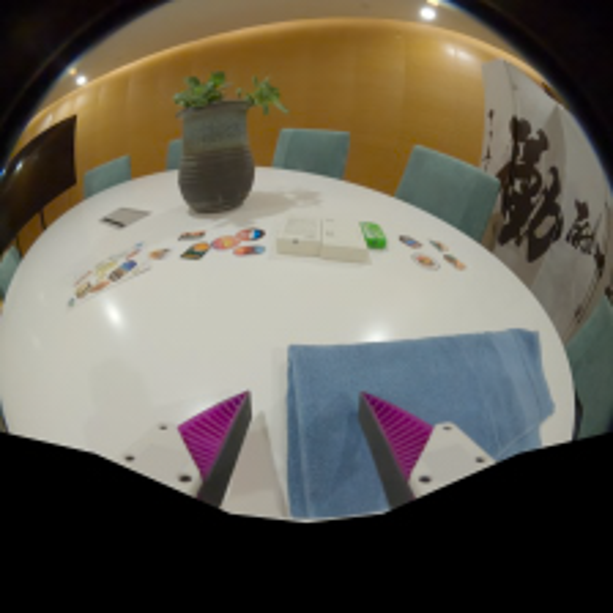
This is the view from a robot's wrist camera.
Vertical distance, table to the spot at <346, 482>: 0.7 inches
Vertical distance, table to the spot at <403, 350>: 0.6 inches
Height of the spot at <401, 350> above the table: 0.6 inches
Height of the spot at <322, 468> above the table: 0.8 inches
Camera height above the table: 8.1 inches
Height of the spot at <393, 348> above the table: 0.6 inches
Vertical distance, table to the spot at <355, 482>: 0.6 inches
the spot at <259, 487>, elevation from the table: 0.0 inches
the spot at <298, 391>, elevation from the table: 0.9 inches
